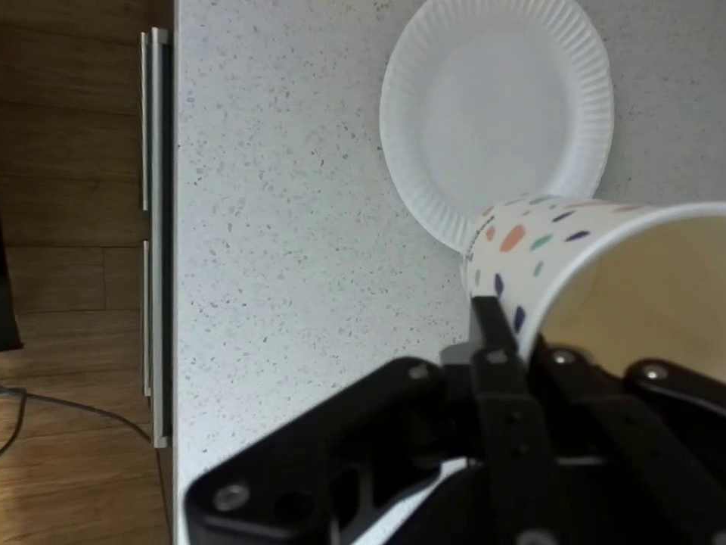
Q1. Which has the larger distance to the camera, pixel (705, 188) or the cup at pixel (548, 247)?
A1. Pixel (705, 188) is further.

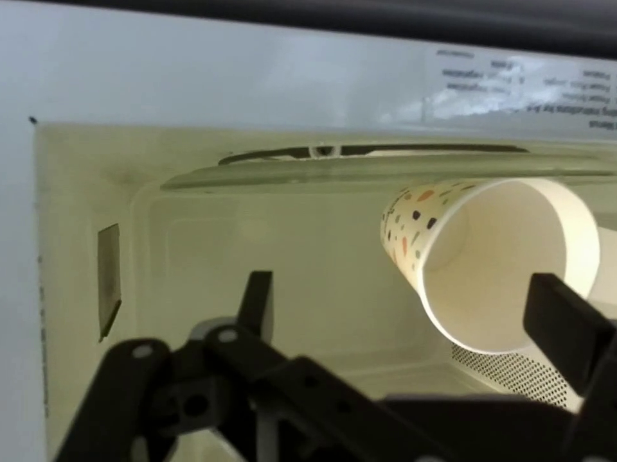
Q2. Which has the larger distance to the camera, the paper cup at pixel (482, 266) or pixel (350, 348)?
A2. Pixel (350, 348) is further.

